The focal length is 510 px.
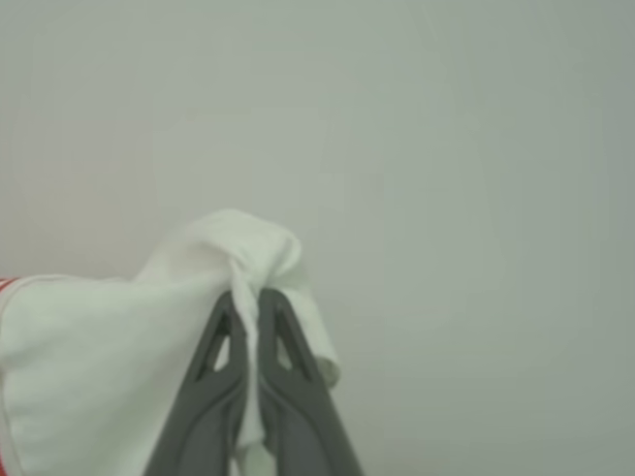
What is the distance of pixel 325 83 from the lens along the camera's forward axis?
0.19m

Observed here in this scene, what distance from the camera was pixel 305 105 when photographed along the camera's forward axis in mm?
190

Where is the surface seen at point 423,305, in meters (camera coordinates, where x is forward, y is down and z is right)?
(0.208, 0.027, 0.043)

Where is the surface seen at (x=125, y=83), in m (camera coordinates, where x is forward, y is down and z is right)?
(0.188, -0.059, -0.073)

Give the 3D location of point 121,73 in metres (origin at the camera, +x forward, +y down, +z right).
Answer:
(0.188, -0.063, -0.075)

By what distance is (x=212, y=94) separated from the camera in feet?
0.62

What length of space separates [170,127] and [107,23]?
0.152 feet

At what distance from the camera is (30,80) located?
0.19 meters

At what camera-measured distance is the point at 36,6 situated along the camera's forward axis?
18.7 cm

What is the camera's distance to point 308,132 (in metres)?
0.19

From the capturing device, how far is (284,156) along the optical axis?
19.2 centimetres

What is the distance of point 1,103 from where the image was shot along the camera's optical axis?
0.615ft

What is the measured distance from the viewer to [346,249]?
20.3 centimetres
